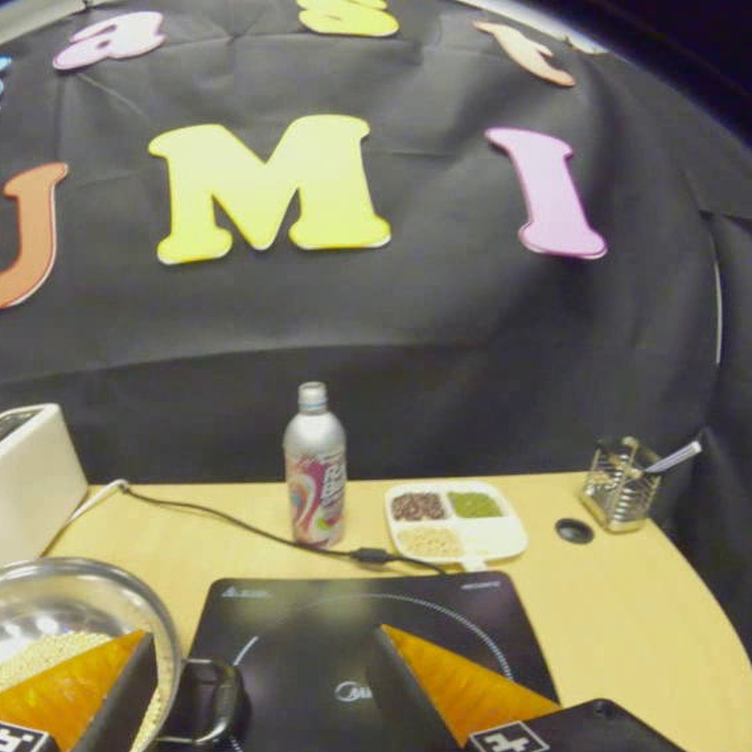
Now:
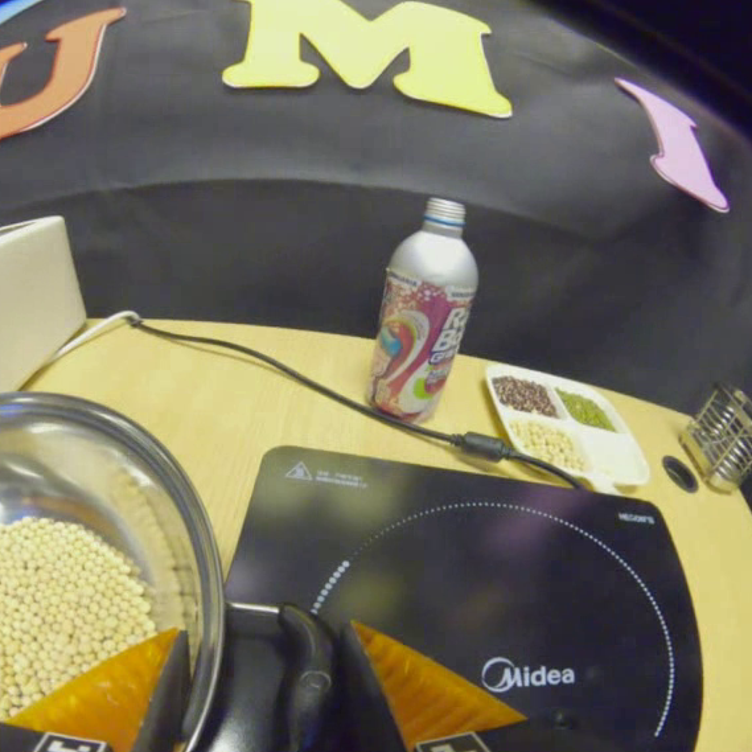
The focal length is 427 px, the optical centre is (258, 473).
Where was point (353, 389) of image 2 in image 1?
[282, 528]
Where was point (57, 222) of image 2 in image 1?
[55, 411]
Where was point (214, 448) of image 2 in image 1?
[186, 584]
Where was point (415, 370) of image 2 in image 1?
[314, 513]
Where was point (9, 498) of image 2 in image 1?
[59, 621]
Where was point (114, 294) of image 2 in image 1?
[105, 461]
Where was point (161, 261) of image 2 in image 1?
[137, 432]
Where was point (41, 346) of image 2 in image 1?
[59, 512]
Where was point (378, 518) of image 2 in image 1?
[276, 616]
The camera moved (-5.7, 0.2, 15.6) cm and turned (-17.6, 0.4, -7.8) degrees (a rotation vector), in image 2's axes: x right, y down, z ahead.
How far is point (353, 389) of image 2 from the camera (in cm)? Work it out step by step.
In image 1: (282, 528)
Lens distortion: too large to triangulate
Estimated depth ≈ 36.4 cm
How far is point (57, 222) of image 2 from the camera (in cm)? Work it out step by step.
In image 1: (55, 411)
Lens distortion: too large to triangulate
Estimated depth ≈ 33.9 cm
